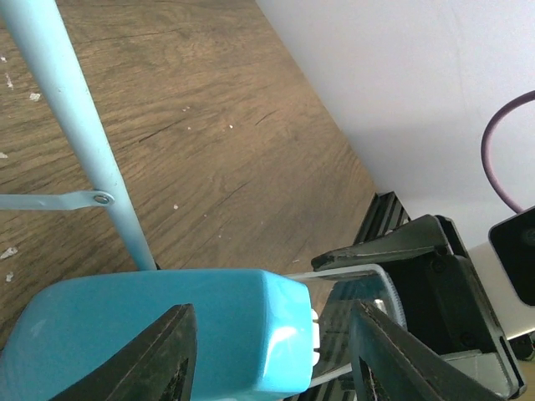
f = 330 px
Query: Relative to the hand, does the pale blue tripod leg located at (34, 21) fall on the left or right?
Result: left
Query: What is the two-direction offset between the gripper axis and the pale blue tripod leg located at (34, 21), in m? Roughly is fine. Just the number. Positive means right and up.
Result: (-0.06, 0.08)
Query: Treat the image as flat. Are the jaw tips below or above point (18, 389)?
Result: above
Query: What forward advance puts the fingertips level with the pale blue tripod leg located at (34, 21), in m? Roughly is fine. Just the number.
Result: 0.02
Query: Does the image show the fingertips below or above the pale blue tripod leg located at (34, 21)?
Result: below
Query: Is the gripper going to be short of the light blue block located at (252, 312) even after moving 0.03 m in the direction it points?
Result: no
